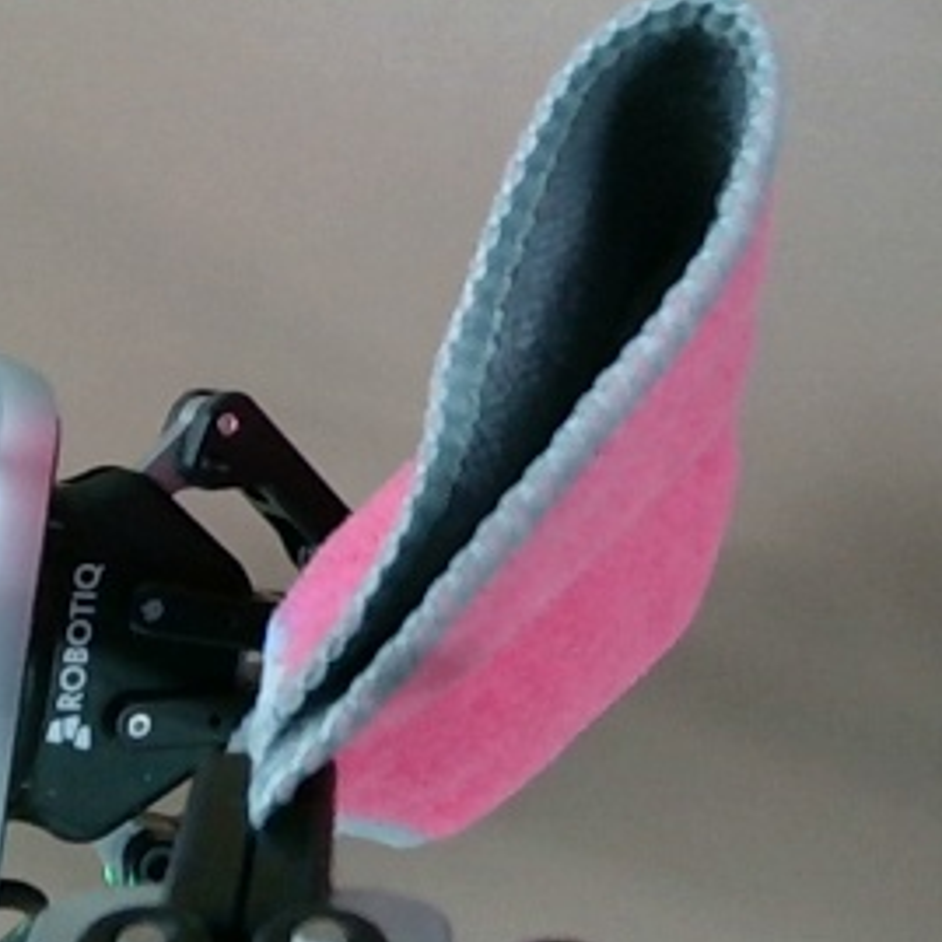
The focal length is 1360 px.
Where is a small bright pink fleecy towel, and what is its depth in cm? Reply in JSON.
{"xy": [530, 565], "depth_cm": 15.7}
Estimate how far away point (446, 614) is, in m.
0.15
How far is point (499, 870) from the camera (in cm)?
60.5
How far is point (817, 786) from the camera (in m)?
0.55
